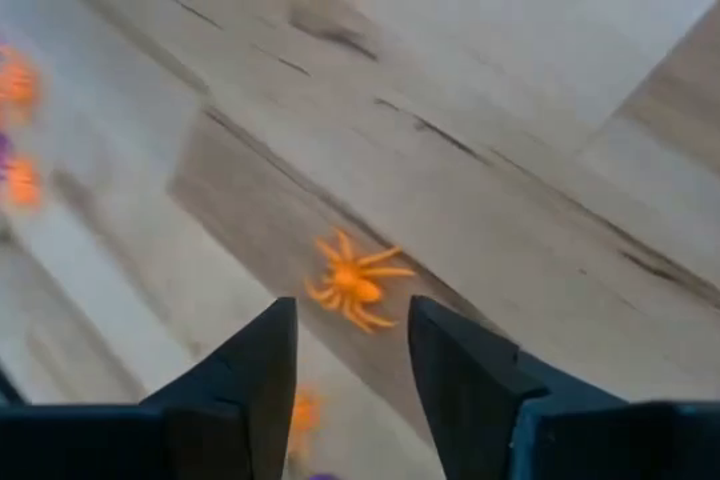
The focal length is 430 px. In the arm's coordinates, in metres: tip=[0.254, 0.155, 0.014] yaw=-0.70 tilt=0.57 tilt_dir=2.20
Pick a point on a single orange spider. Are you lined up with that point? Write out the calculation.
Single orange spider: pixel (352, 283)
Where the gripper would land: (393, 289)
Offset right in the image ≈ -0.012 m
Offset up in the image ≈ 0.000 m
Image right, in the arm's axes = (cos(yaw), sin(yaw)) = (cos(-0.70), sin(-0.70)) = (0.765, -0.644)
Image up, in the arm's axes = (-sin(yaw), cos(yaw)) = (0.644, 0.765)
Move = offset right × image right + offset up × image up = -0.012 × (0.765, -0.644) + 0.000 × (0.644, 0.765) = (-0.009, 0.008) m
Goal = tip + move = (0.254, 0.155) + (-0.009, 0.008) = (0.245, 0.163) m
Distance to move = √((-0.009)² + 0.008²) = 0.012 m
Lined up (within 0.02 m)? 0.012 < 0.02, so yes
